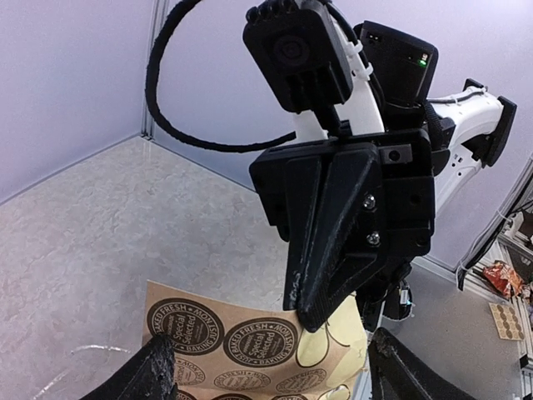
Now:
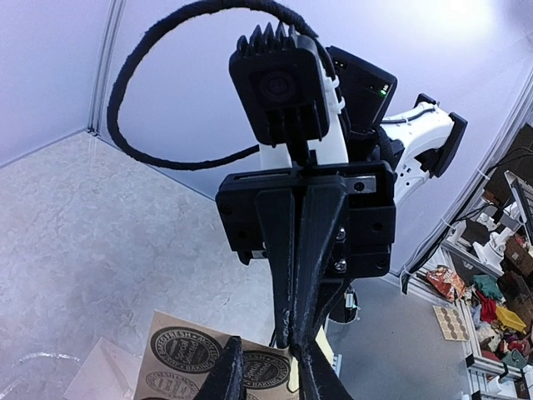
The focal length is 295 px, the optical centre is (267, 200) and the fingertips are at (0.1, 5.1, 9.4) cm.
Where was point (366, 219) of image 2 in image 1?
[402, 191]
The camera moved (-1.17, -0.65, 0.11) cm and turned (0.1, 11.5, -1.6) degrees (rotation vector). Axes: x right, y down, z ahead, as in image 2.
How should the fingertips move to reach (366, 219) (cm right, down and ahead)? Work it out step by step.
Same point in image 1: (402, 191)
Lens distortion: too large to triangulate
Depth ≈ 15.2 cm
Right of the camera ≈ 5.3 cm
Down from the camera ≈ 1.0 cm
From the fingertips = (right, down, depth) − fingertips = (5.3, 1.0, 15.2) − (0.1, 5.1, 9.4) = (5.2, -4.1, 5.8) cm
Between the fingers? no
